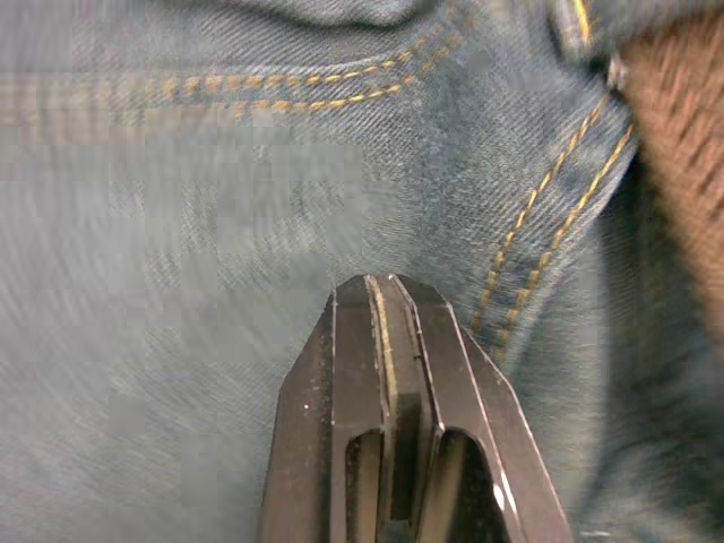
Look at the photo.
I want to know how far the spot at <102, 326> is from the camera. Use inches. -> 3.4 in
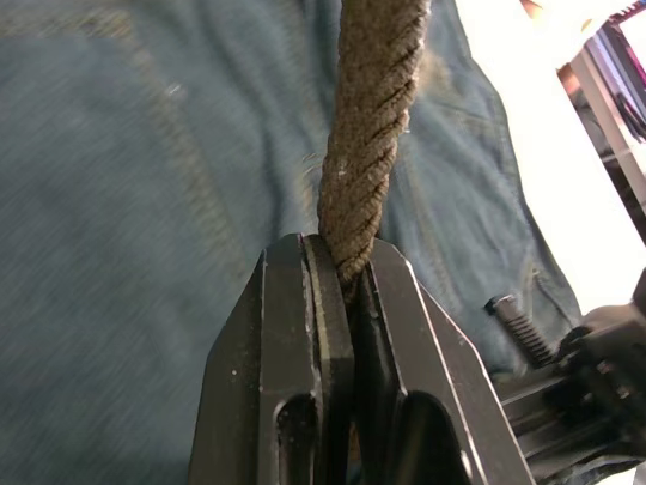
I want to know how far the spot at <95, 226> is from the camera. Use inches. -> 5.8 in
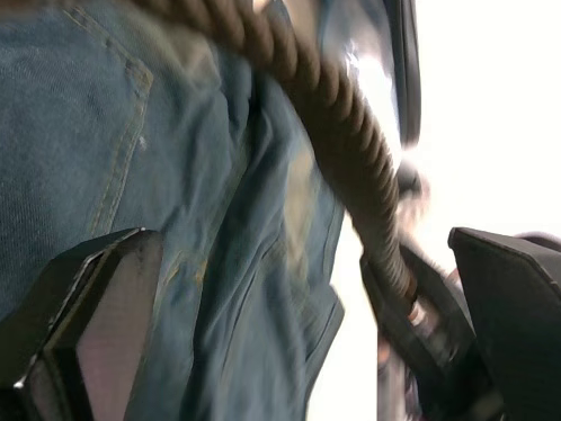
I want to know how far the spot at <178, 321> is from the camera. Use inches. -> 9.0 in
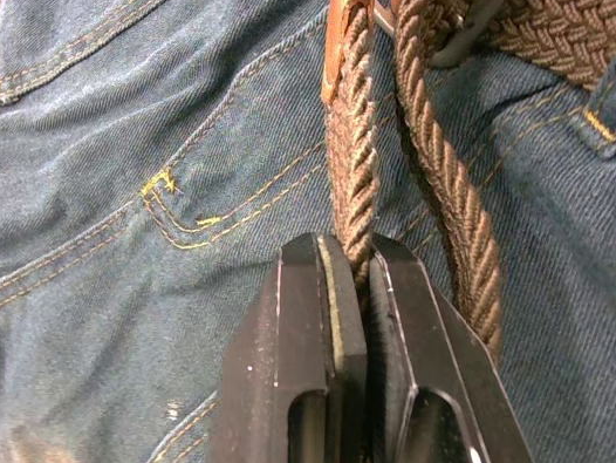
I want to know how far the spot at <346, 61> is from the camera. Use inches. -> 3.3 in
